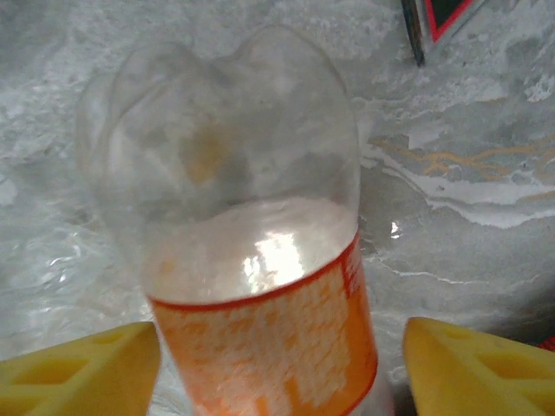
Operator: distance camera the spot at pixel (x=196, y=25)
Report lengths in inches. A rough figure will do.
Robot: Looks like 4 inches.
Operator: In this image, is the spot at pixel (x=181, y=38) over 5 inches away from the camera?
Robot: No
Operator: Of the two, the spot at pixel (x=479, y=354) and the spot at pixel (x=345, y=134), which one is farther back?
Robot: Looks like the spot at pixel (x=345, y=134).
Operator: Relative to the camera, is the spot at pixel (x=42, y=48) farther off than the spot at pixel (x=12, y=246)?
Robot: No
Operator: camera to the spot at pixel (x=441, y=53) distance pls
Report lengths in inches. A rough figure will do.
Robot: That's 4 inches.
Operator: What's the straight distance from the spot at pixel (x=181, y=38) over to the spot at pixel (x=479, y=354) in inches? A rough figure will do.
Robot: About 5 inches apart.
